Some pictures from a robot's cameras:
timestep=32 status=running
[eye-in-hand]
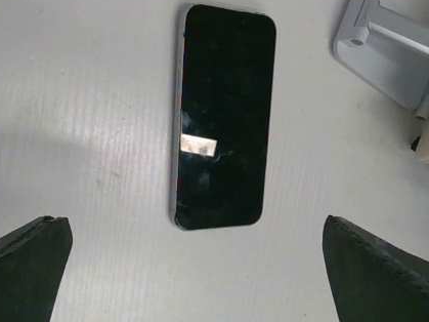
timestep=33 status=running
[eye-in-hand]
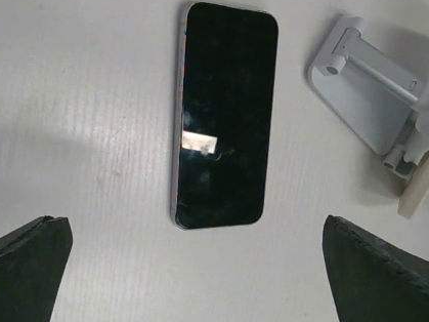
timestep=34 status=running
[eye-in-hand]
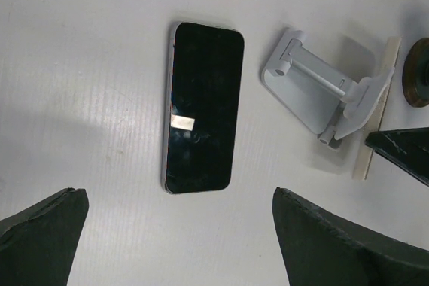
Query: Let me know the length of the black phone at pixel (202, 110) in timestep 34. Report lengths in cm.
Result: I'd put the black phone at pixel (202, 110) in timestep 34 at 14.3 cm.
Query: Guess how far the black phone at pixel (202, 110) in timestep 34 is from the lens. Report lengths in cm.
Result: About 28.5 cm from the camera.
